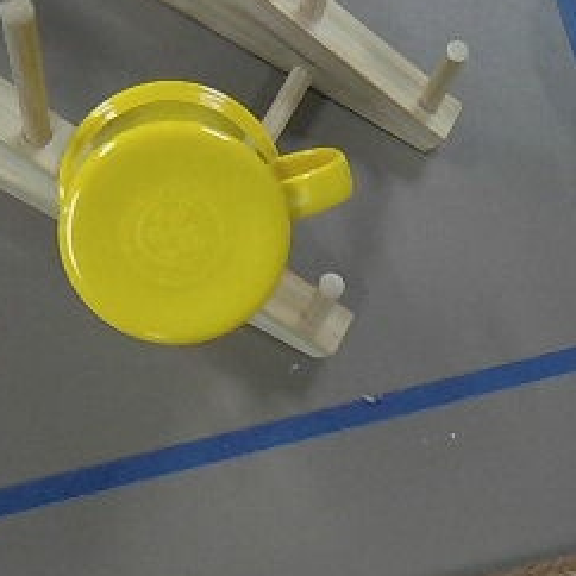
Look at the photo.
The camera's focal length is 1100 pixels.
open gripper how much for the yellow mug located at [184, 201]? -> The width of the yellow mug located at [184, 201] is 6.7 cm.
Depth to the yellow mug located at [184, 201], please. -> In camera coordinates, the yellow mug located at [184, 201] has a depth of 29.4 cm.
